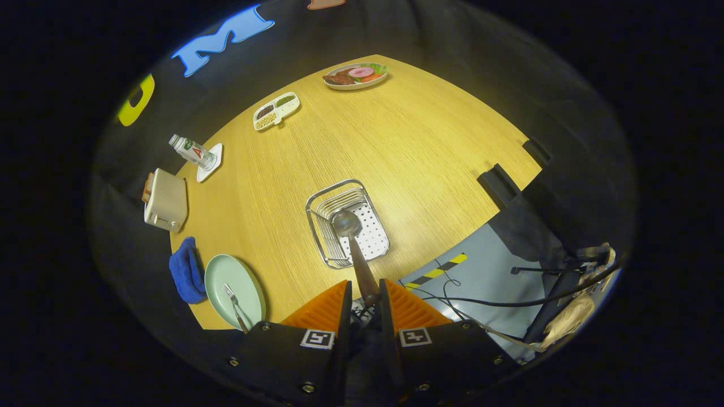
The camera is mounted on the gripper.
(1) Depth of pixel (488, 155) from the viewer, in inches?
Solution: 11.4 inches
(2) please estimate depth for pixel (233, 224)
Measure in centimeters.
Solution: 34.3 centimeters
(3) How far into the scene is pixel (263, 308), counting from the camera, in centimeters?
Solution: 24.8 centimeters
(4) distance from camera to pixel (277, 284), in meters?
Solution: 0.284 meters
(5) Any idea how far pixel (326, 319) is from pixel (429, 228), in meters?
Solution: 0.229 meters
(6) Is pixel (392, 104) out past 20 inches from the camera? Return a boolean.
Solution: false
